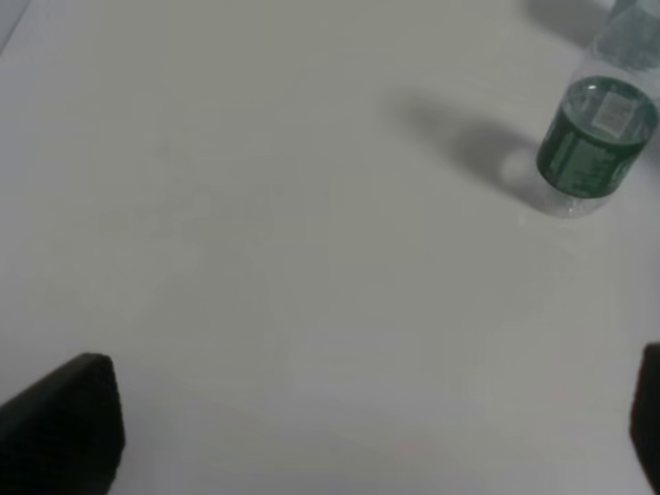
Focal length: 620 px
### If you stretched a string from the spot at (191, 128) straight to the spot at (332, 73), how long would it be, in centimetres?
12

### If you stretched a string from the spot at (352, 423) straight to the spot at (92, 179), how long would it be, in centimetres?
22

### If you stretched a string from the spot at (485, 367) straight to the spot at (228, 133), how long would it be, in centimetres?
23

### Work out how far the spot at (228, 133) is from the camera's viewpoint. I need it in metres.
0.43

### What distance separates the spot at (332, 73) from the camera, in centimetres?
48

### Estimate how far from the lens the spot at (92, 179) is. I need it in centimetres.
39

